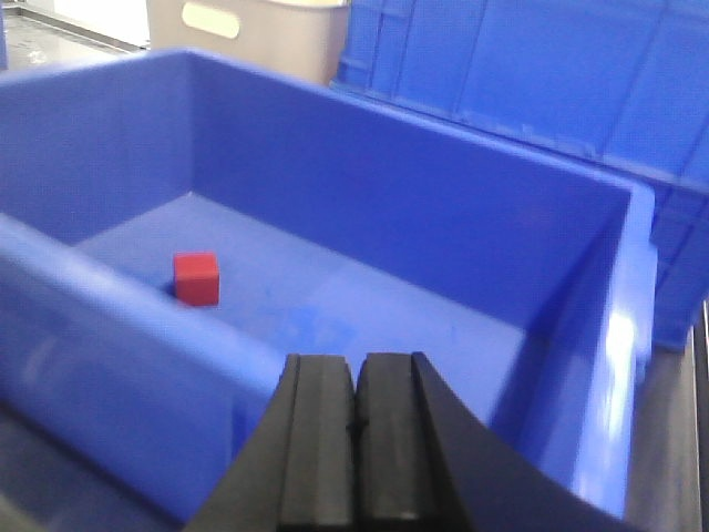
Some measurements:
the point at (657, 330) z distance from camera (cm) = 53
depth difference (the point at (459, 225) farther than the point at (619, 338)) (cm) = 25
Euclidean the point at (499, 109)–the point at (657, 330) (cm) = 26
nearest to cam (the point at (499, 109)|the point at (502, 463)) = point at (502, 463)
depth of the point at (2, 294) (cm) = 29
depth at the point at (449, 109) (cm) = 54
